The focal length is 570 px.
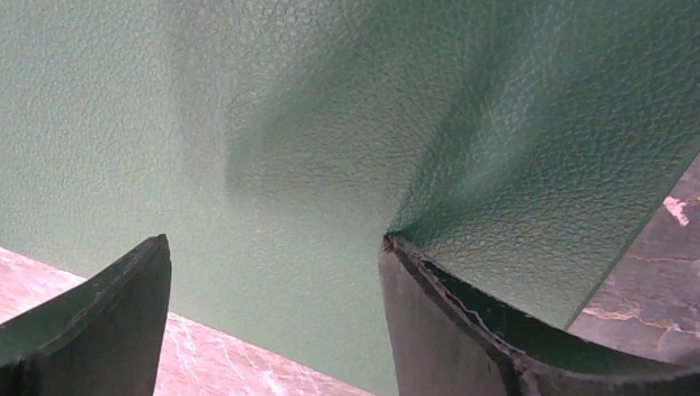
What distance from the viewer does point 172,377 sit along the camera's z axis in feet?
0.873

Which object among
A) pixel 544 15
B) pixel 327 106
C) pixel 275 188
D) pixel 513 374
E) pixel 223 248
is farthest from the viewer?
pixel 223 248

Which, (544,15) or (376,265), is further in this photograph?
(376,265)

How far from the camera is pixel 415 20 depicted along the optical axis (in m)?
0.111

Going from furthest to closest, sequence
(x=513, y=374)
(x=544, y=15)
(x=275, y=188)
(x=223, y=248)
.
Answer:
(x=223, y=248)
(x=275, y=188)
(x=544, y=15)
(x=513, y=374)

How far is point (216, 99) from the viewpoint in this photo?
0.141 meters

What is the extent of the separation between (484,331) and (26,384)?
2.46 inches

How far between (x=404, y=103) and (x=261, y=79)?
0.113 ft

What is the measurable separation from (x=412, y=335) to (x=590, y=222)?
4.7cm

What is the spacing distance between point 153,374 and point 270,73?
0.243 ft

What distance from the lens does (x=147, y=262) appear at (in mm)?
118

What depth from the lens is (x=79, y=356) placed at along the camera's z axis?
7.8cm

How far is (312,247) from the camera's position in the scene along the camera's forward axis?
167 millimetres

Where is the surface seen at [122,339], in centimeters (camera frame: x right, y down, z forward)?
(-4.1, 2.6, 9.9)

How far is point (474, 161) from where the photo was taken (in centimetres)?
12.9

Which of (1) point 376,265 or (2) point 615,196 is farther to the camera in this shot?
(1) point 376,265

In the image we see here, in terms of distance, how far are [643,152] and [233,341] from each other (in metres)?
0.161

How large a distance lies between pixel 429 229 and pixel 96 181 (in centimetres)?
11.1

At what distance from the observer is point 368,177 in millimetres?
141

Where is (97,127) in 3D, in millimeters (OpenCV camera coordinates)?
(-76, -21, 163)

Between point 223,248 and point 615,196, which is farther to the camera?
point 223,248

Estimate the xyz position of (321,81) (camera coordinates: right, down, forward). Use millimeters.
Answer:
(-7, -26, 127)

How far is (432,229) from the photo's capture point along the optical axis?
0.480ft
